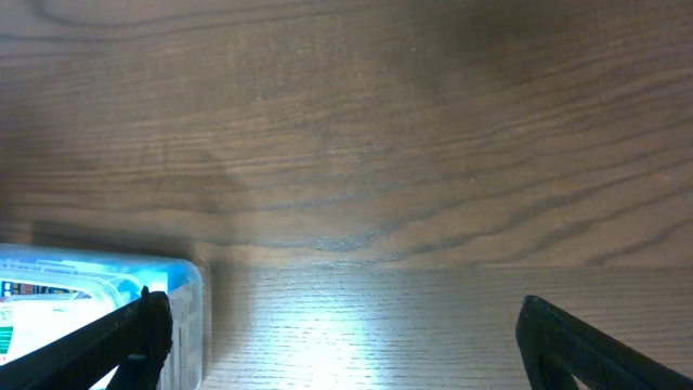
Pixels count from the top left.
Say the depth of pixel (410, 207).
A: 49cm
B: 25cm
B
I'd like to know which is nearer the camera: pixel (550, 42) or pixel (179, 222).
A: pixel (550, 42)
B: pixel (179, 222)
A
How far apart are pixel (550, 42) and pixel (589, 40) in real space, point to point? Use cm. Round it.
2cm
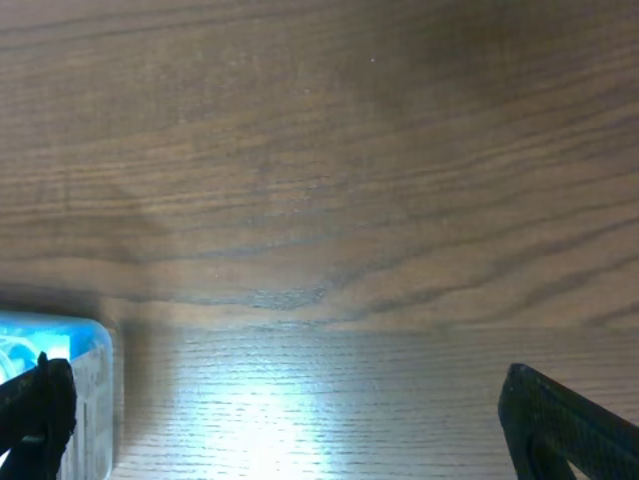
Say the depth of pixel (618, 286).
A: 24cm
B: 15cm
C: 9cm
A
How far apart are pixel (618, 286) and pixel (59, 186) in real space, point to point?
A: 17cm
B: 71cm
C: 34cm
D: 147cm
C
